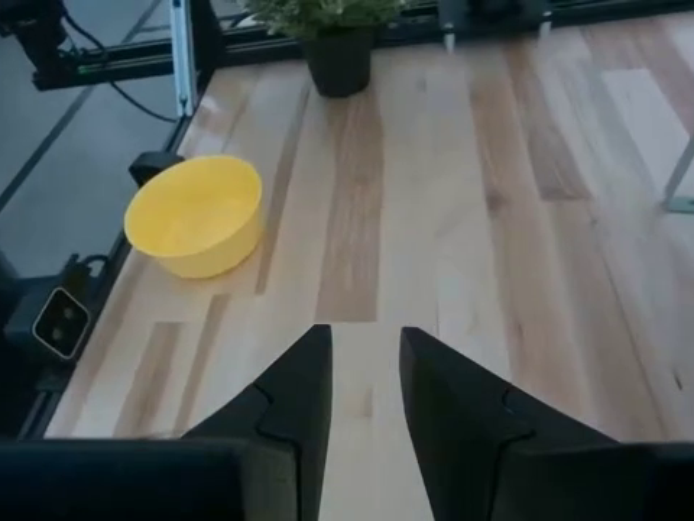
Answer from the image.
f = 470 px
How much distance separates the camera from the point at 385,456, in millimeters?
In camera coordinates, the point at 385,456 has a depth of 280 millimeters.
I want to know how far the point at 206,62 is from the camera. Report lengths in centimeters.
Measured from the camera, the point at 206,62 is 62 centimeters away.
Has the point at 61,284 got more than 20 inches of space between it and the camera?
No
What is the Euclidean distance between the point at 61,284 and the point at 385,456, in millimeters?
Going straight from the point at 61,284 to the point at 385,456 covers 269 millimeters.
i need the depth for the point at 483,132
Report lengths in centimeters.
The distance between the lens and the point at 483,132 is 46 centimeters.
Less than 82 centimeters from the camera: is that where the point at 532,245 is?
Yes
